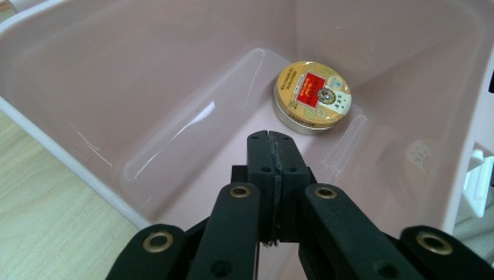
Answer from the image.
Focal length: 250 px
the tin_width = 6.8 cm
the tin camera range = 22.1 cm
